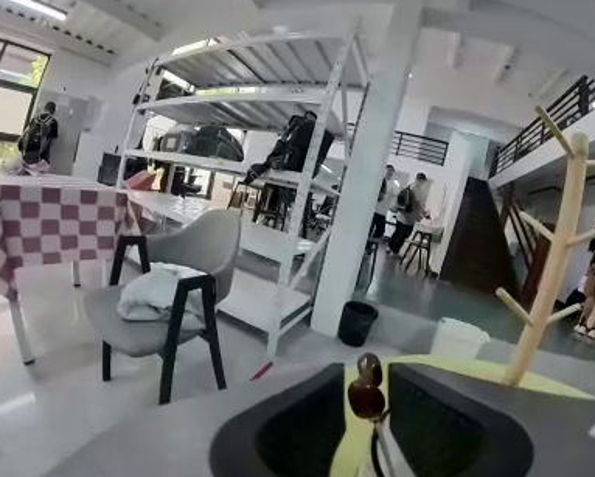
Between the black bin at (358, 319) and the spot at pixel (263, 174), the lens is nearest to the spot at pixel (263, 174).
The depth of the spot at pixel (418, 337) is 1.75 m.
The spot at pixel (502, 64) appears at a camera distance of 4.57 m.
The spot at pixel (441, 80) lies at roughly 6.78 m from the camera.
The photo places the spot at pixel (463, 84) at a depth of 6.41 m.
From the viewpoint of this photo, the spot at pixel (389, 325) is 1.87 m away.
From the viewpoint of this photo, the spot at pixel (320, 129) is 1.18 m away.
